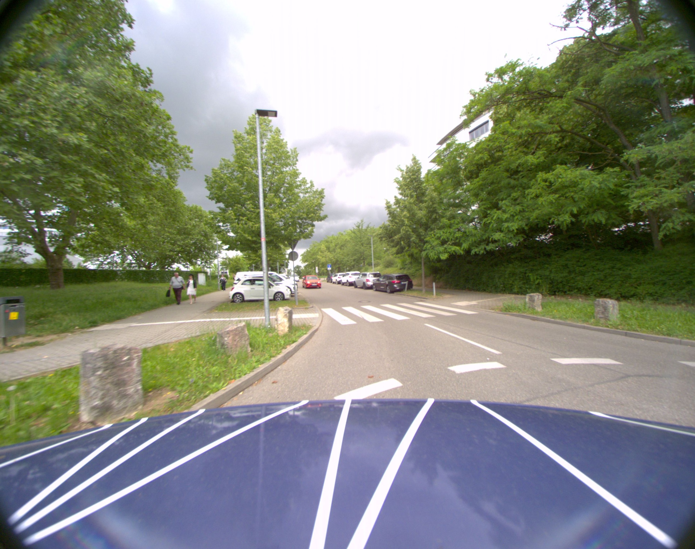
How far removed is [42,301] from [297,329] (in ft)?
42.8

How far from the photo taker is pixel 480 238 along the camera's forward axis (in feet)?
41.2

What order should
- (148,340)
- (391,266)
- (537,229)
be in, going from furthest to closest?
(391,266) → (537,229) → (148,340)

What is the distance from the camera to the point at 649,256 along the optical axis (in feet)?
32.5

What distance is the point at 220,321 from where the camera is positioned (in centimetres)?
899

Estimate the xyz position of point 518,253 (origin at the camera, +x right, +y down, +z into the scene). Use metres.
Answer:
(9.76, -1.34, 14.05)

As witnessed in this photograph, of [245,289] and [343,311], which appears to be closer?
[343,311]

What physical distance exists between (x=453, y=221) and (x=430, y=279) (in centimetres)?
773

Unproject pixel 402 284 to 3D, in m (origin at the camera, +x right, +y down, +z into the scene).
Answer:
(3.87, 0.52, 17.78)

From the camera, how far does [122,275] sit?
80.4 feet

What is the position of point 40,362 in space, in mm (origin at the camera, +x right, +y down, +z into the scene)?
(-6228, 1713, 4926)

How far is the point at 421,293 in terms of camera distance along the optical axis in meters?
16.7

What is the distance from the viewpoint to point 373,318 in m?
9.69

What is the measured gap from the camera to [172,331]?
7529 millimetres

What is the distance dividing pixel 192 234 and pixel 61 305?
75.9ft

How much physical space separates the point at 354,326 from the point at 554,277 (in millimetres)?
9878

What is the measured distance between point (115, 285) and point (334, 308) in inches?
823

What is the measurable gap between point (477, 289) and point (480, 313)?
6.13 m

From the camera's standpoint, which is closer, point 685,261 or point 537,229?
point 685,261

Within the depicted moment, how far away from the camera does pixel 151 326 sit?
27.5 ft

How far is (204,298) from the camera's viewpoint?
1729 cm

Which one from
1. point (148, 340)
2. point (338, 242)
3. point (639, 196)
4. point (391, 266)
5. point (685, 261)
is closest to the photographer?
point (148, 340)

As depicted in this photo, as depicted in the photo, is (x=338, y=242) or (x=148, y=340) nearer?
(x=148, y=340)
